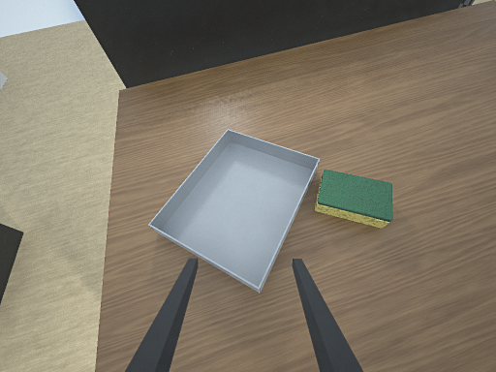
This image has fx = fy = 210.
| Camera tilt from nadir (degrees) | 34° |
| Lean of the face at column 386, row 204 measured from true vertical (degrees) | 90° |
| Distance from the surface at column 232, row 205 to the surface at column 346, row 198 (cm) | 15.9 centimeters |
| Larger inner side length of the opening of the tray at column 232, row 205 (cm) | 19.7 centimeters |
